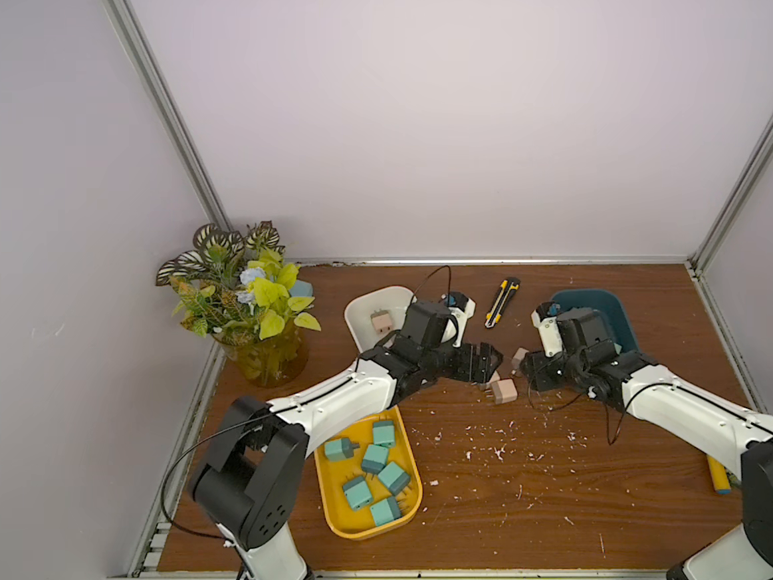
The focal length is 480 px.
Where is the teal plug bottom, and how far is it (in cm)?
(394, 478), 85.3 cm
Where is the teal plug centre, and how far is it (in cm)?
(375, 457), 88.7 cm
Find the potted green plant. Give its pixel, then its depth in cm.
(241, 290), 84.8 cm
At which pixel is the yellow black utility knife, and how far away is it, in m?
(508, 287), 1.161 m
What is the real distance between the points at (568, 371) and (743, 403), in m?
0.48
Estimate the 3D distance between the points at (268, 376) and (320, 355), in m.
0.11
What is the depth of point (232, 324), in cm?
89.2
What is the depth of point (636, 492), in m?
0.87
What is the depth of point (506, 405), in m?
0.97
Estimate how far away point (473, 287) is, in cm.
116.3
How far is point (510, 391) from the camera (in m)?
0.97
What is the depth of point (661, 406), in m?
0.58
